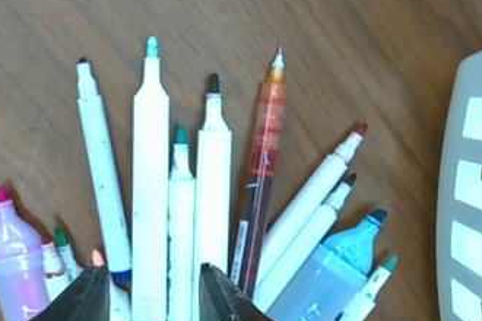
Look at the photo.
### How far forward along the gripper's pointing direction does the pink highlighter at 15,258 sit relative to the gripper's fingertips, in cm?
~4.0cm

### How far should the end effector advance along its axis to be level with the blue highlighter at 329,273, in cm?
~4.0cm

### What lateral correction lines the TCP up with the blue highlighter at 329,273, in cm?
6.7cm to the right

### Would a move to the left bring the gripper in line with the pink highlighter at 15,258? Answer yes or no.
Yes

